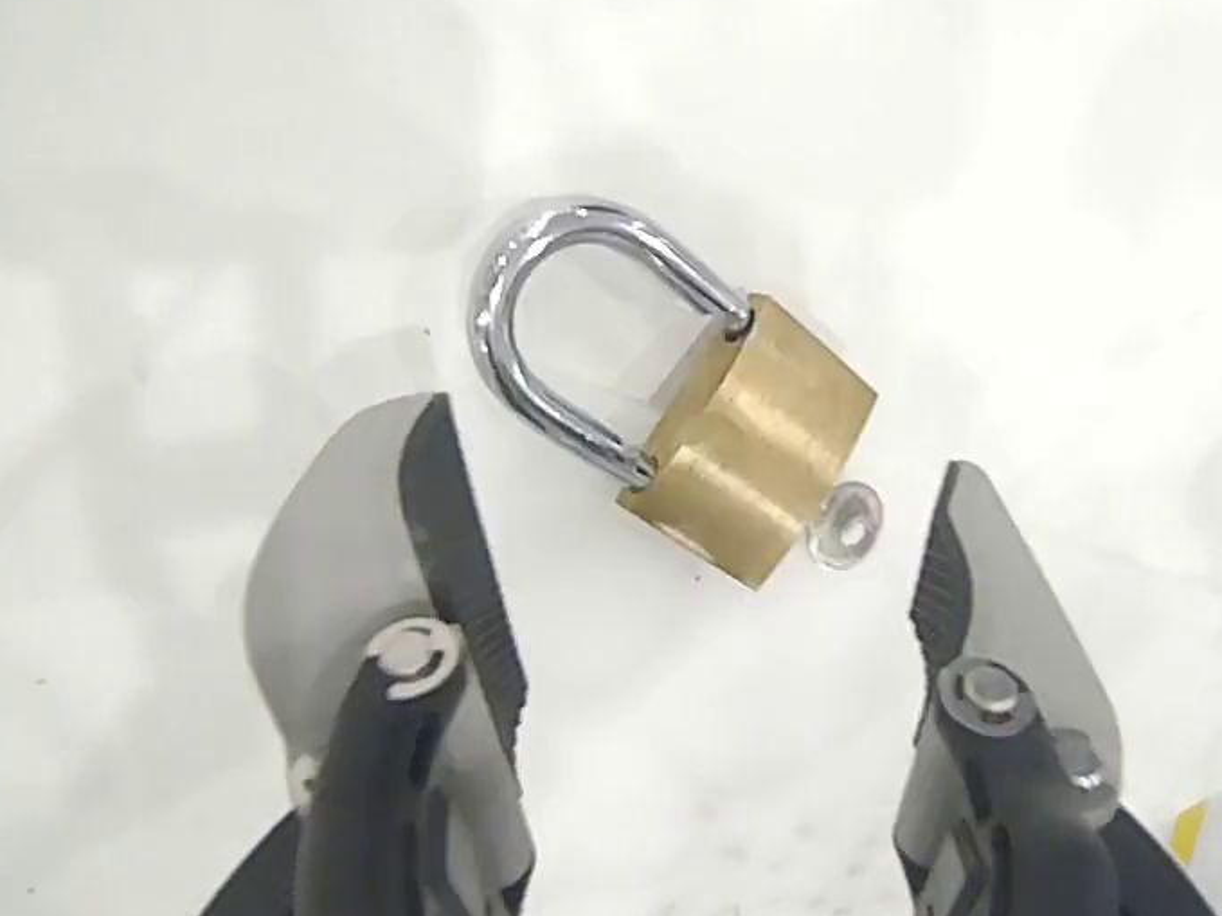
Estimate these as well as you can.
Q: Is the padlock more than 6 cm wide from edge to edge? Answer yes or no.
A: no
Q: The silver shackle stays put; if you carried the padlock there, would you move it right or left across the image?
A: left
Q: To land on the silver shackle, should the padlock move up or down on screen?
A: up
